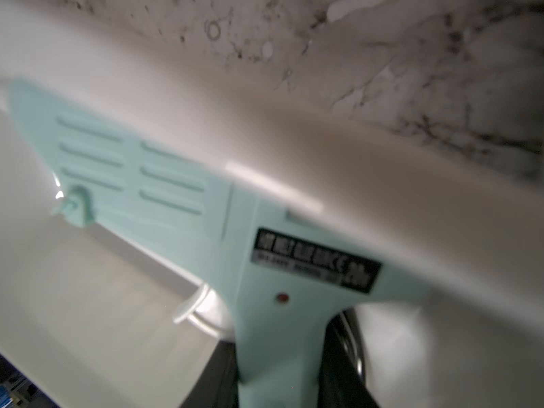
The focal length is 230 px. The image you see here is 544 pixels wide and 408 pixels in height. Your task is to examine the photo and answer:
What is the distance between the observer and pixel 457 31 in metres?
0.05

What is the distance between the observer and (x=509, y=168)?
0.06 metres

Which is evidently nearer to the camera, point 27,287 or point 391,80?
point 391,80

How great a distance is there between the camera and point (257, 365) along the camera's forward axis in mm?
70

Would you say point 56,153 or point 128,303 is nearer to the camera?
point 56,153

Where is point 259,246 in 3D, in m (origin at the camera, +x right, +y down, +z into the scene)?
(-0.003, 0.009, 0.055)

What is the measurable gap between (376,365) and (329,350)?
5.3 cm

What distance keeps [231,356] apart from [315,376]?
0.086ft

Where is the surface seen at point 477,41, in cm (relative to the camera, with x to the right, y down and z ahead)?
(5.1, -3.7, 5.4)

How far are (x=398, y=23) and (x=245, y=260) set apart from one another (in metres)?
0.07

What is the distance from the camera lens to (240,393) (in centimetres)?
7.8

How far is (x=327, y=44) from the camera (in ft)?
0.22

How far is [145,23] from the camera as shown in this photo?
0.09 metres

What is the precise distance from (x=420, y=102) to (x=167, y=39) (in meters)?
0.09

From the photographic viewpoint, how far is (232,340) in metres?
0.08

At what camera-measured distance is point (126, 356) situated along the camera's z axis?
0.464ft

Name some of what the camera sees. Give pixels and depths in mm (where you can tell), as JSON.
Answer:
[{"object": "mint-green hot melt glue gun", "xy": [171, 198], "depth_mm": 55}, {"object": "box wall", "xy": [347, 148]}]

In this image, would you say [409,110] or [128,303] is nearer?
[409,110]
